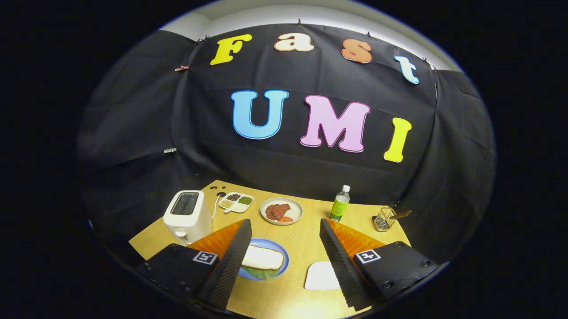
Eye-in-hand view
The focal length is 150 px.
Q: The round blue plate seen at (280, 248) and the spot at (249, 68): which one is nearer to the camera?
A: the round blue plate seen at (280, 248)
Q: I'm checking: the spot at (192, 162) further than 2000 millimetres from the camera?
A: no
Q: Depth estimate for the pale bread slice seen at (262, 258), please.
A: 361 millimetres
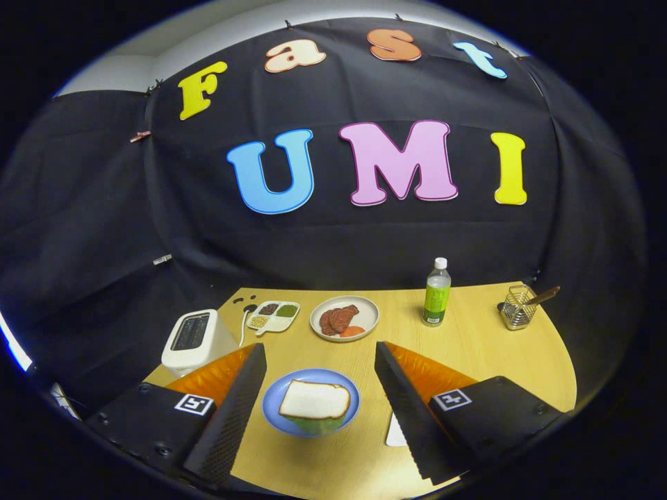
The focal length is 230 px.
Q: The bottle seen at (438, 292) and the toaster seen at (194, 341): which one is nearer to the camera?
A: the toaster
Q: I'm checking: the single wooden table seen at (482, 347) further than 300 millimetres from the camera?
A: yes
Q: Depth estimate for the sectioned dish seen at (273, 316), please.
A: 692 millimetres
